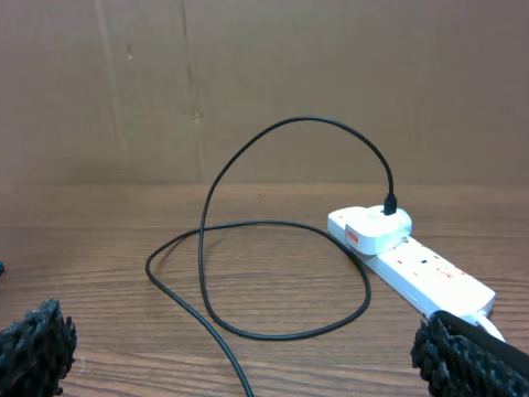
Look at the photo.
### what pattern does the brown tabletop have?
dark wood grain

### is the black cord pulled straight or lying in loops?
The black cord is lying in loose loops.

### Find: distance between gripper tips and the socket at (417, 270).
Distance is 31 cm.

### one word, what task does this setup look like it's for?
Plugging

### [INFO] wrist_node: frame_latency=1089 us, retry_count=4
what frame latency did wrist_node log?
1089 us

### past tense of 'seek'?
sought

